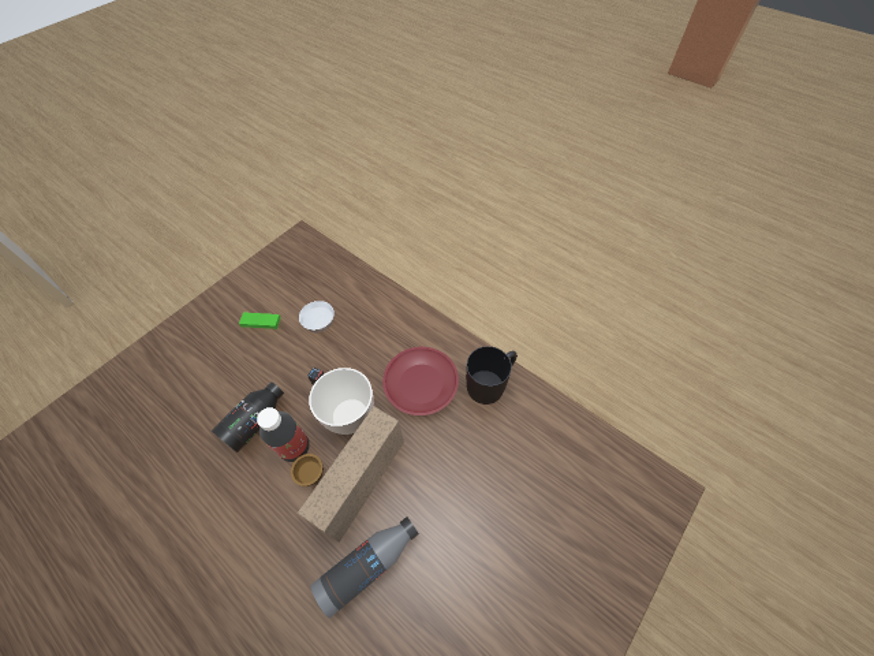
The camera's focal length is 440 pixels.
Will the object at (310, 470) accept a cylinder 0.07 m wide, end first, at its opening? no
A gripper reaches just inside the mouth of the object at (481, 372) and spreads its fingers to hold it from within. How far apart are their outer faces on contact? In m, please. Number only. 0.07
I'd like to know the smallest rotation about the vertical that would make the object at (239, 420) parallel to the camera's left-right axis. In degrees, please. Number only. 55
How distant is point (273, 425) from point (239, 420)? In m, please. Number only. 0.12
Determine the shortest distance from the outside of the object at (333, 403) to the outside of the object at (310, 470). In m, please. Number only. 0.04
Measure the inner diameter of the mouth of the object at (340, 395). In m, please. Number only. 0.09
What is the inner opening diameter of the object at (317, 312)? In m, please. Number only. 0.07
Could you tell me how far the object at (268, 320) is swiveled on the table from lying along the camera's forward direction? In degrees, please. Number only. 84
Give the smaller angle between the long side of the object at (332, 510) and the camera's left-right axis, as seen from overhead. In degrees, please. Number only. 59
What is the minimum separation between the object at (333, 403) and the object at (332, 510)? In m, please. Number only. 0.01
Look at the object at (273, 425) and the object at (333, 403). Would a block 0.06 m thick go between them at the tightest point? no
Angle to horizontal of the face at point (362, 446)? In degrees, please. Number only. 0
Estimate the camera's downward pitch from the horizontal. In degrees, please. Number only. 57
